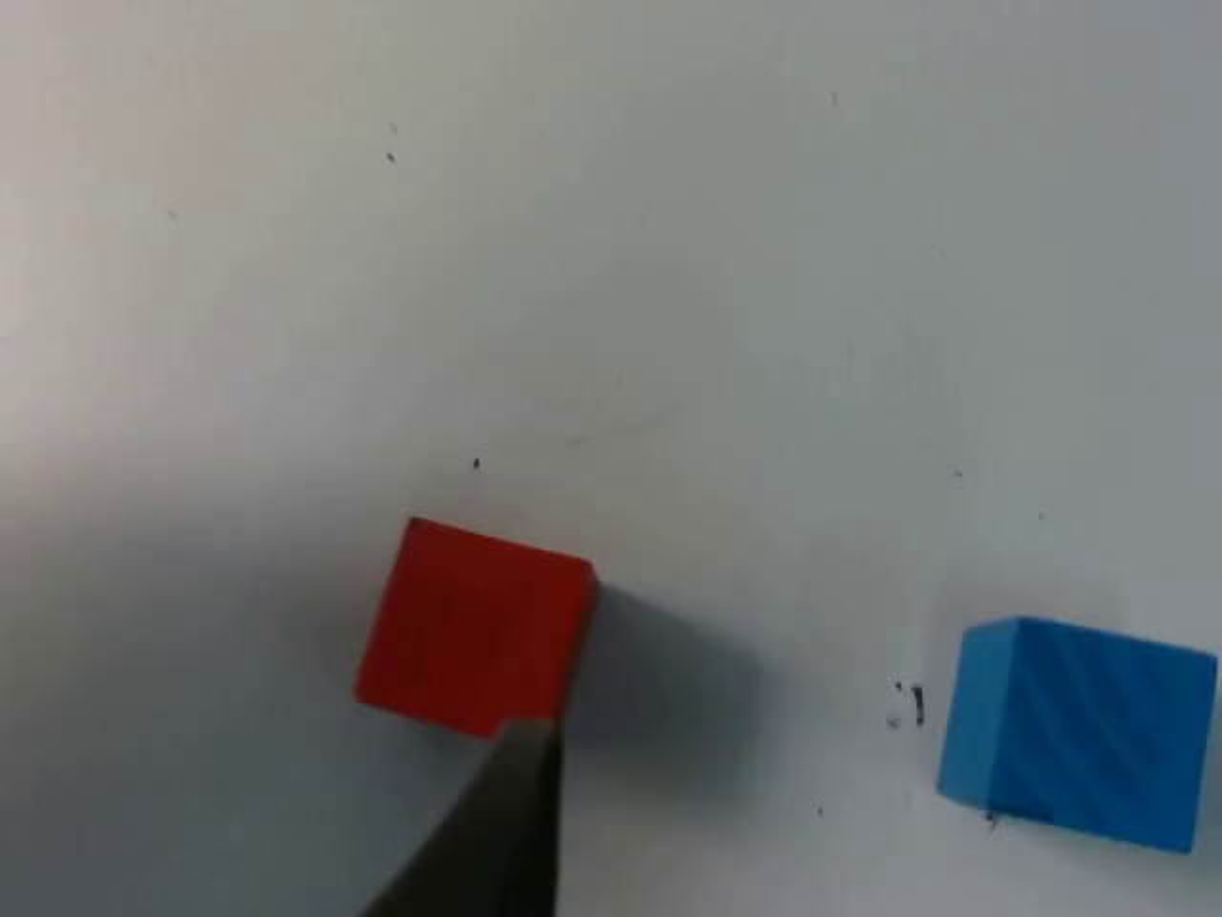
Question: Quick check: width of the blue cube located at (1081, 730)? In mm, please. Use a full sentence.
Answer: Measured across, the blue cube located at (1081, 730) comes to 66 mm.

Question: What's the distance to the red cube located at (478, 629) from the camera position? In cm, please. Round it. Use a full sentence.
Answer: From the lens, the red cube located at (478, 629) is about 29 cm away.

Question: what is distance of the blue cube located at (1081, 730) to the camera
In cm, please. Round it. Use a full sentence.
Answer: The estimated depth of the blue cube located at (1081, 730) from the camera is 28 cm.

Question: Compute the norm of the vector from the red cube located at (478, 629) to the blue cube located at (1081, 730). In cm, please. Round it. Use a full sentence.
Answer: The Euclidean distance from the red cube located at (478, 629) to the blue cube located at (1081, 730) measures 15 cm.

